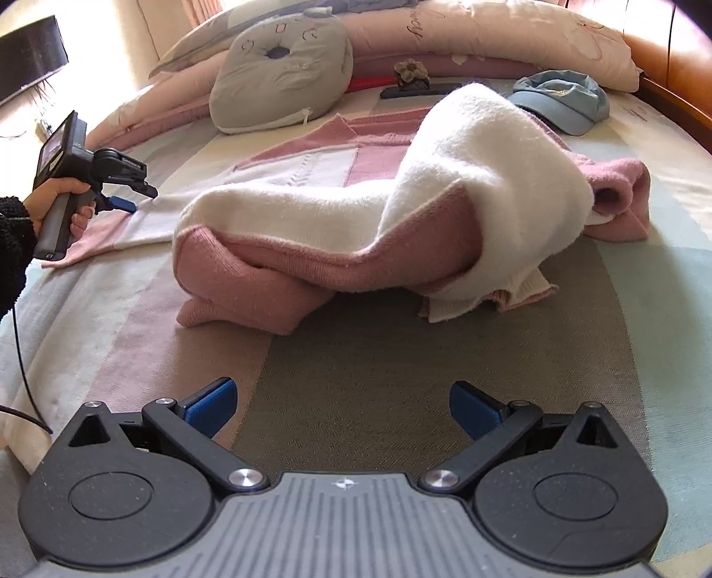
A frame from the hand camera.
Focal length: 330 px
Tell me the distance between the camera and the light blue cap at (560, 98).
[A] 18 cm
[B] 35 cm
[C] 69 cm
[D] 136 cm
Answer: B
Estimate the distance between the camera and the point at (376, 293).
[A] 47 cm
[B] 22 cm
Answer: B
From the camera's point of view, is the point at (168, 127) more than 200 cm away?
[A] Yes
[B] No
Answer: B
